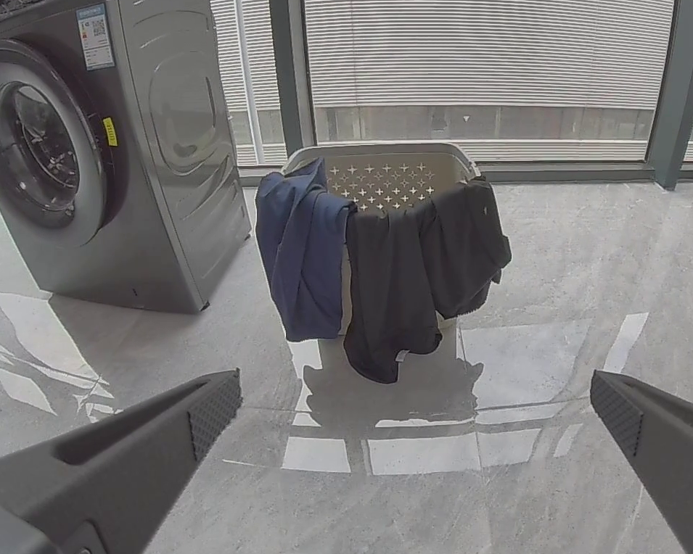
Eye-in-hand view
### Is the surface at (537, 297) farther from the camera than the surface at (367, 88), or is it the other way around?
My answer is the surface at (367, 88).

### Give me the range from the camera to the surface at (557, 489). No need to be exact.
Roughly 21 in.

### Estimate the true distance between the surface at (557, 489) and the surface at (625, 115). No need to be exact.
The distance is about 55 in.

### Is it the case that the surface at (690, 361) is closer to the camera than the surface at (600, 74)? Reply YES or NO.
YES

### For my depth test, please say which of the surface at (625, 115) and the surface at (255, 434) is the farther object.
It's the surface at (625, 115).

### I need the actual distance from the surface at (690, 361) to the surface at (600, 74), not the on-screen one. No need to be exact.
Around 43 in.

